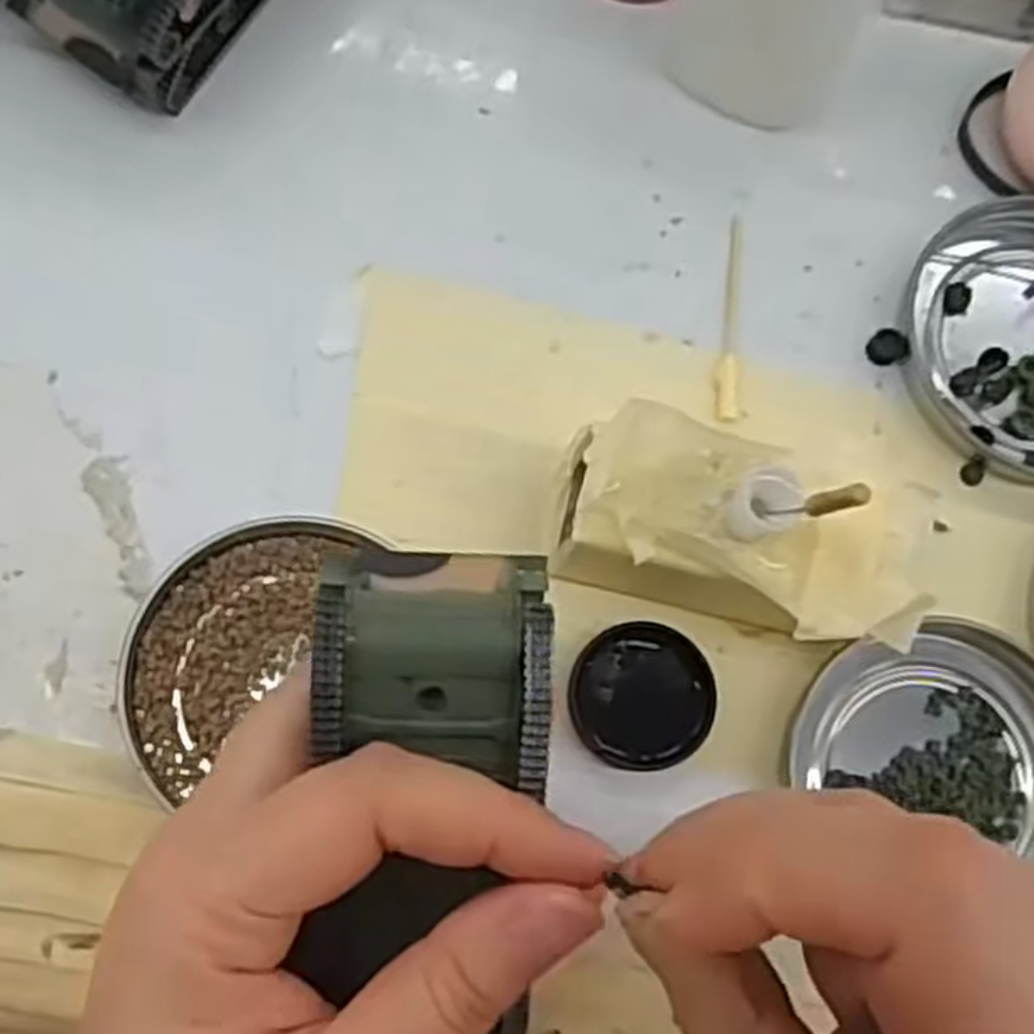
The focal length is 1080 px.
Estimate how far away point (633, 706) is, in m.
0.264
